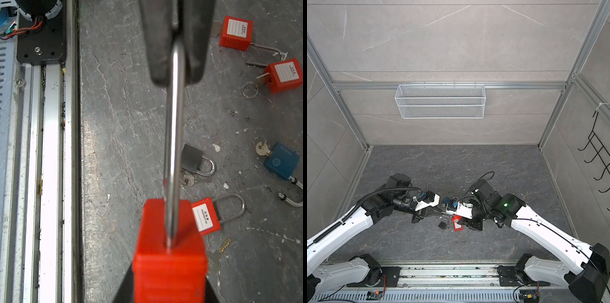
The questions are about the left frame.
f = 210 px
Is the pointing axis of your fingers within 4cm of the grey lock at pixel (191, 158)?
No.
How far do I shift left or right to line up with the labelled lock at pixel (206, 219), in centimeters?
Around 5.2cm to the right.
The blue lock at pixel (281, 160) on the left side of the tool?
No.
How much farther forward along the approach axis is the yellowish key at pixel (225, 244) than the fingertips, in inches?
Estimated 5.0in.
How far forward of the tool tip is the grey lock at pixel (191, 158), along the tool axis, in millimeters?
186mm.
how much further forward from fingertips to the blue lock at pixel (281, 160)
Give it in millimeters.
184mm from the fingertips.
